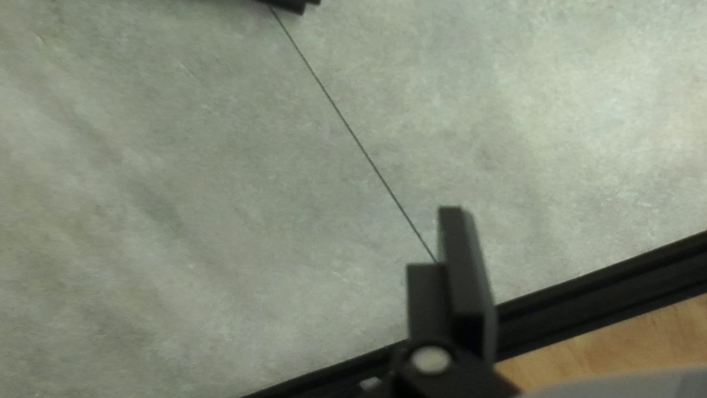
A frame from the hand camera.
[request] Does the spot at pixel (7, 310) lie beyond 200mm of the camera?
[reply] Yep
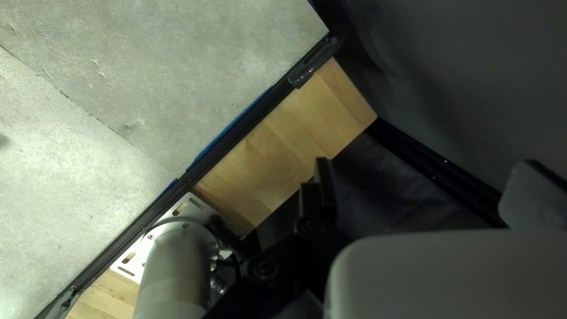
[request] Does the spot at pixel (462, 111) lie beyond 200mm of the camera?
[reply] Yep
